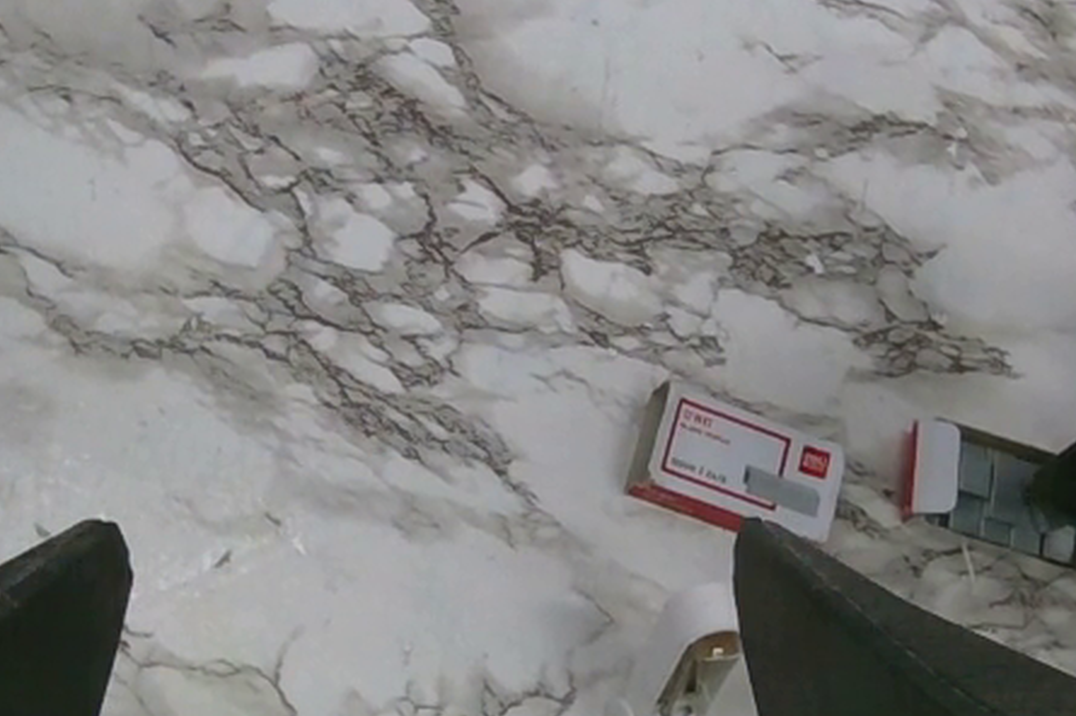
1. What's your best estimate of how long the box at x=729, y=465 is in centimetres? Format: JSON
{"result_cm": 7.1}
2. How broad is the box at x=729, y=465 in centimetres? Format: JSON
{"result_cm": 4.0}
